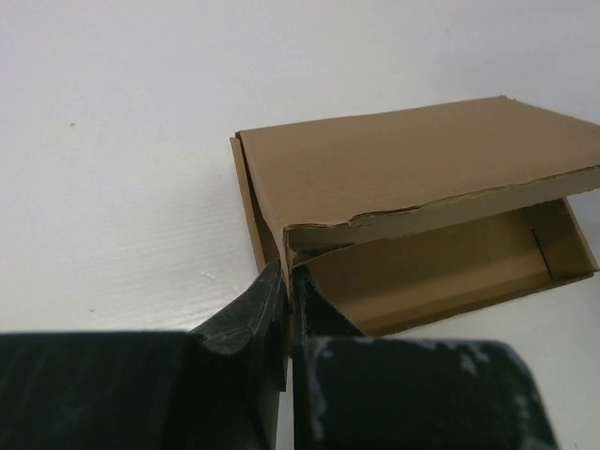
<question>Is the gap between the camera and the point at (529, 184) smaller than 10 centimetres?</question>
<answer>Nope</answer>
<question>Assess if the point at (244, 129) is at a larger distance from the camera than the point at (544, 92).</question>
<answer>Nope</answer>
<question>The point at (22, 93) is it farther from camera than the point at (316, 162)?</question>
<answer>Yep</answer>
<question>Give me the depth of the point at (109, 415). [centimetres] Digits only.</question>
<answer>3.0</answer>
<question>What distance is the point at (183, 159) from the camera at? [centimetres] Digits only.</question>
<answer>24.6</answer>
